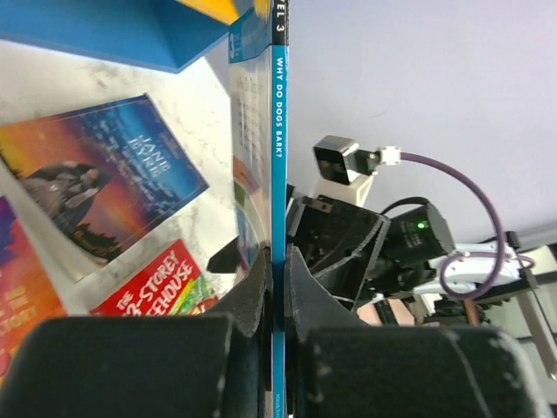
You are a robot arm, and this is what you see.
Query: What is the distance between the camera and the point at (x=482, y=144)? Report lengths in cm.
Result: 68.3 cm
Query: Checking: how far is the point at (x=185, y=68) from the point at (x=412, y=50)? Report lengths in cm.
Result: 40.6 cm
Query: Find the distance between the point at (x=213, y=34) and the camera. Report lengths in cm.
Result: 50.4 cm
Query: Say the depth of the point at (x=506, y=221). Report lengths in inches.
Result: 30.2 in
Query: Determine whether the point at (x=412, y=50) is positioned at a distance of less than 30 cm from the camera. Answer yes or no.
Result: no
